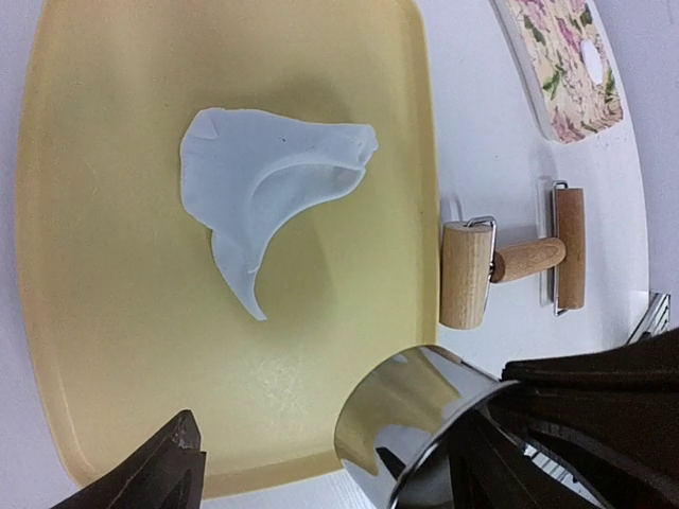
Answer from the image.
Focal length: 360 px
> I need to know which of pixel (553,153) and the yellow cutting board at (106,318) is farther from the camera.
pixel (553,153)
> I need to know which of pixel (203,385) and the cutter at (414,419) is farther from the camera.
pixel (203,385)
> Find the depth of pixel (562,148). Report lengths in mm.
286 mm
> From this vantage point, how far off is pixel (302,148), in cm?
16.7 cm
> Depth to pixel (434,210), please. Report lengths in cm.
20.6 cm
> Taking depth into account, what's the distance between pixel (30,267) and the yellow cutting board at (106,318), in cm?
4.5 cm
